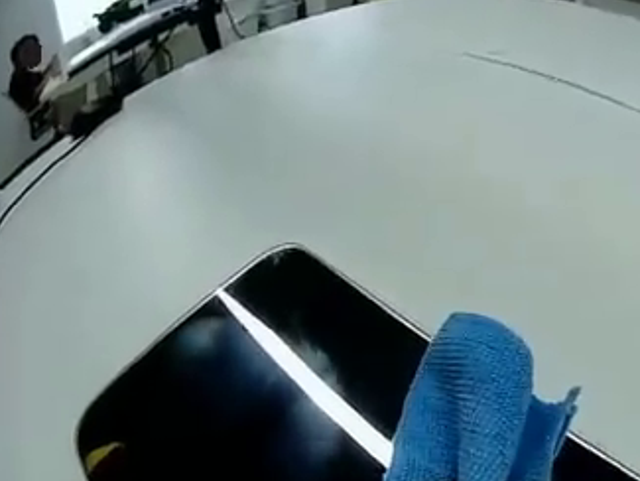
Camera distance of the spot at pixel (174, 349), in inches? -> 7.2 in
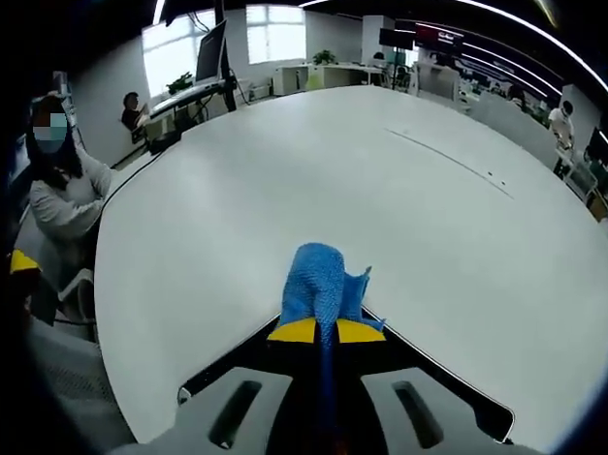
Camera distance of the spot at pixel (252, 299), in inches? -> 5.7 in
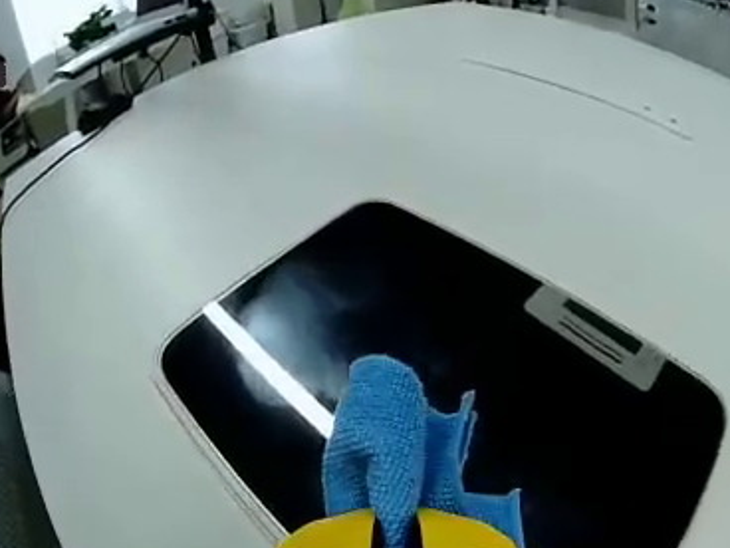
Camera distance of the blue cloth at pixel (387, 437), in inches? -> 4.3 in
